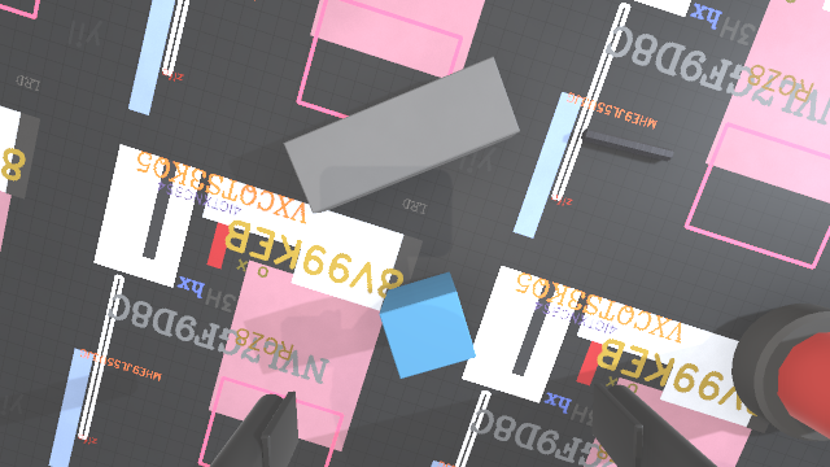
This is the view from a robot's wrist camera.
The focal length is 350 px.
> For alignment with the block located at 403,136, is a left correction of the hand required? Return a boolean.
True
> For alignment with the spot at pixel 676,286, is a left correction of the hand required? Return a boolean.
False
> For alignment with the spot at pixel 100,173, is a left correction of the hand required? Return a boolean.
True
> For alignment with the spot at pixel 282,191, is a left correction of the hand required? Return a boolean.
True
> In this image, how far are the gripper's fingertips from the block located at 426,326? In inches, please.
About 3.2 inches
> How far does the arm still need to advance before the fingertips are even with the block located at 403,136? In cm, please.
About 11.2 centimeters
